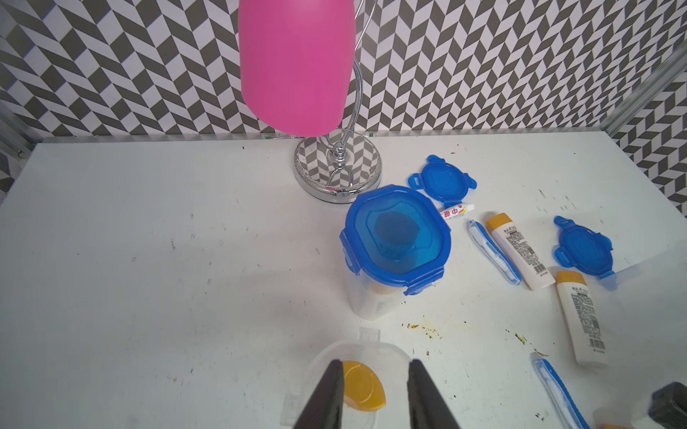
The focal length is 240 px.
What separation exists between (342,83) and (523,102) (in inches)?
19.74

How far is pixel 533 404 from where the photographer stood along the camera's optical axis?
0.278 meters

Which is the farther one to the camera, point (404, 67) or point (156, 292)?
point (404, 67)

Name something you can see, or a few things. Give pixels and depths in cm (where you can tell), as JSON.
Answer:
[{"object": "open clear jar", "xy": [371, 345]}, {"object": "lidded jar", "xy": [396, 238], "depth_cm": 19.5}]

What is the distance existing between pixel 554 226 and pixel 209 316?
0.536 m

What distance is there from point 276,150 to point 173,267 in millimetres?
225

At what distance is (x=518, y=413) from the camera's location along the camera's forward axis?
0.271 m

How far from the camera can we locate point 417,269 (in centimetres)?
18.0

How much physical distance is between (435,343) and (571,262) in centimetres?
26.8

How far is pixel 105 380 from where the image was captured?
0.235 meters

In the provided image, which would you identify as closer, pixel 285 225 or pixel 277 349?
pixel 277 349

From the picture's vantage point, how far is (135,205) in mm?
328

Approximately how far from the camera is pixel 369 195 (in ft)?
0.665

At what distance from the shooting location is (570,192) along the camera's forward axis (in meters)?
0.469

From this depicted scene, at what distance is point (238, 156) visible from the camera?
39.1cm

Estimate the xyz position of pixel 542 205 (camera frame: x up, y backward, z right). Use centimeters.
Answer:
(4.4, -44.1, 32.3)

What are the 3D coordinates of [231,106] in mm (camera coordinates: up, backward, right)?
(189, -391, -217)

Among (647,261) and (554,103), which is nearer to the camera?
(647,261)
